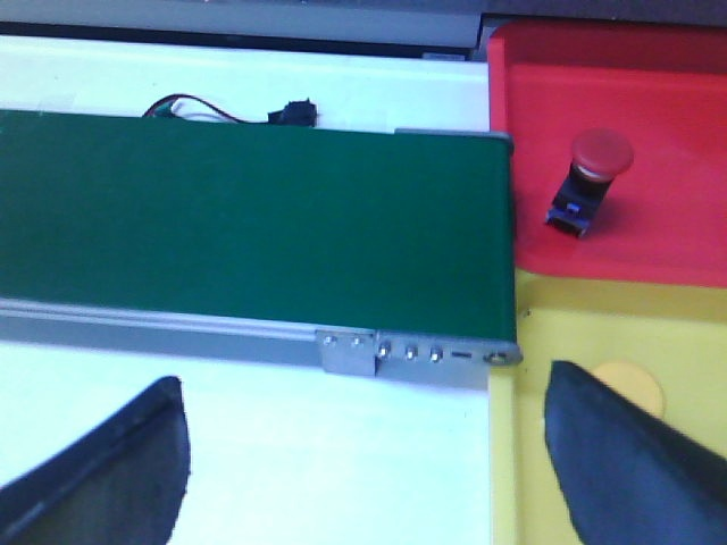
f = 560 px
Ignore everything else; how wide is the red button seen at (602, 150) in cm? Digits only.
Answer: 3.7
Tell me the distance from the viewpoint to the red tray seen at (644, 82). [cm] Digits only.
Answer: 49.4
Measure the red button seen at (602, 150) to the red tray seen at (644, 82), straight line. [cm] Digits only.
Answer: 18.9
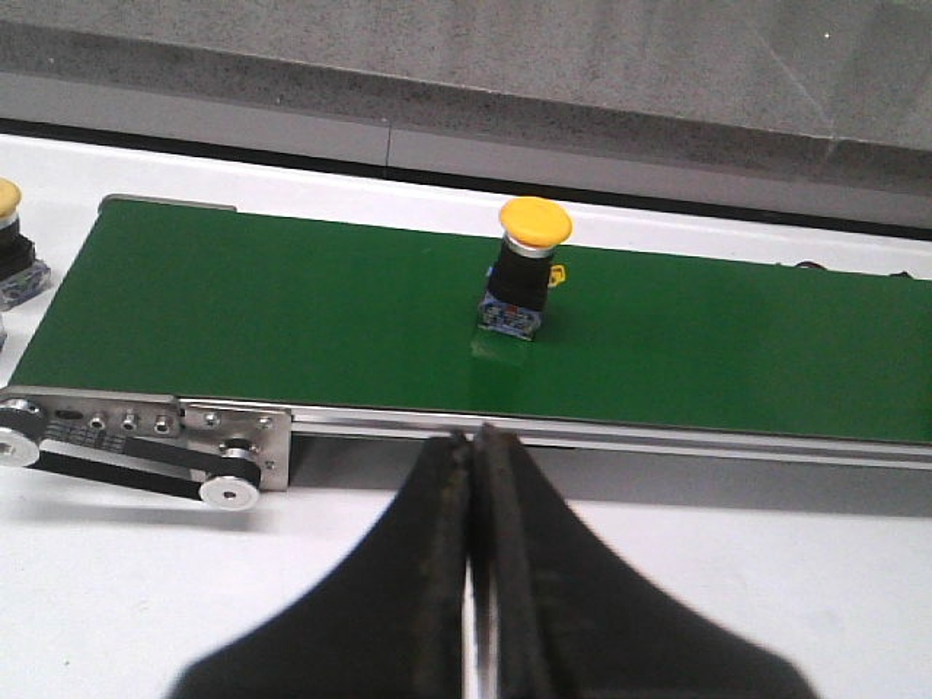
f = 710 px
Ignore everything else; how wide is the yellow button seen at (535, 222) in cm? Digits only.
Answer: 3.6
Tell me the distance from the viewpoint to the yellow button seen at (535, 222). [cm] Digits only.
Answer: 36.1
